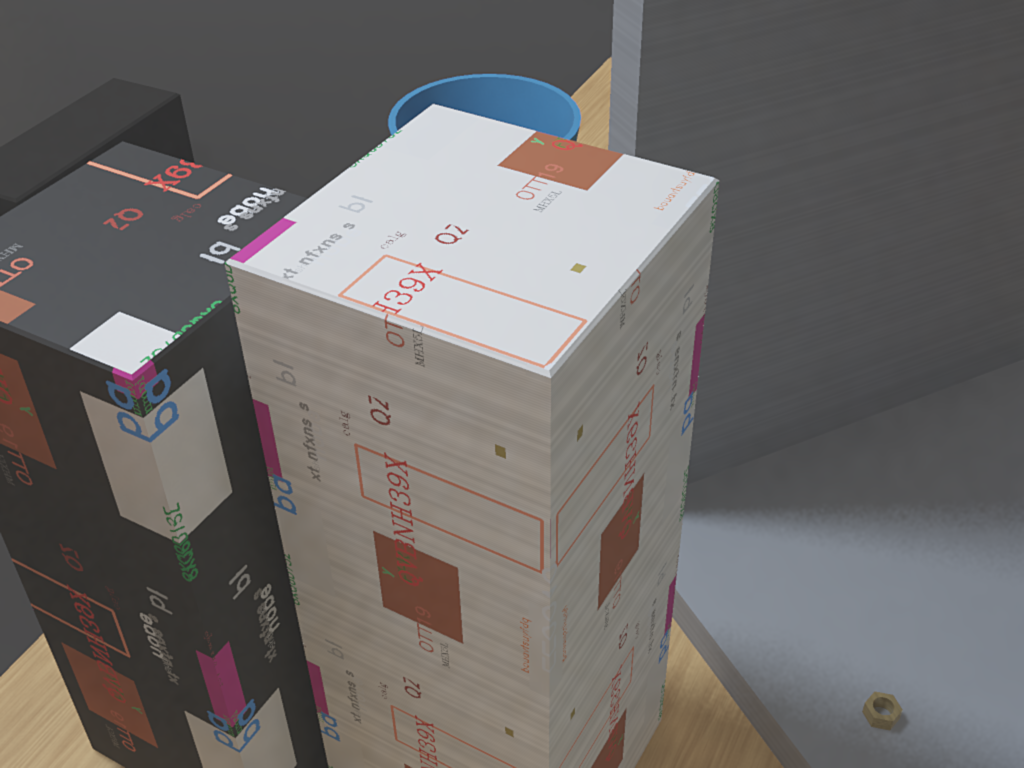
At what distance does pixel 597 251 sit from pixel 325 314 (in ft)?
0.18

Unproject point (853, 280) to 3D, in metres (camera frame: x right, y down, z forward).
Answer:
(0.118, -0.036, 0.415)

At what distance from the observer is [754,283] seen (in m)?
0.39

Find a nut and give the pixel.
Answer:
(884, 703)

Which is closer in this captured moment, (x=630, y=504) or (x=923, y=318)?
(x=630, y=504)

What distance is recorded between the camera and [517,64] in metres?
2.65

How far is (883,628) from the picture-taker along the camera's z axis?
0.39m

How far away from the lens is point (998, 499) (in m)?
0.43

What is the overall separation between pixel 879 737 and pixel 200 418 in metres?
0.23

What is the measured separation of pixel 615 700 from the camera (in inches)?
12.62

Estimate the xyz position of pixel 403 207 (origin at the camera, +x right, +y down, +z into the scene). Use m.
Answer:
(-0.022, -0.036, 0.248)

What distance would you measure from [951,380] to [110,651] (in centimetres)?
33.2

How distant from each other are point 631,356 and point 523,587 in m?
0.05

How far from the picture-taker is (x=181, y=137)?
2083mm

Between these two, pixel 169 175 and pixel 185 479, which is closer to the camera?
pixel 185 479

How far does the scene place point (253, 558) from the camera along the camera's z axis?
295 millimetres

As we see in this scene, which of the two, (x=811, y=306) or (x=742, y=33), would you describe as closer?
(x=742, y=33)

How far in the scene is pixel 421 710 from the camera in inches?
11.80
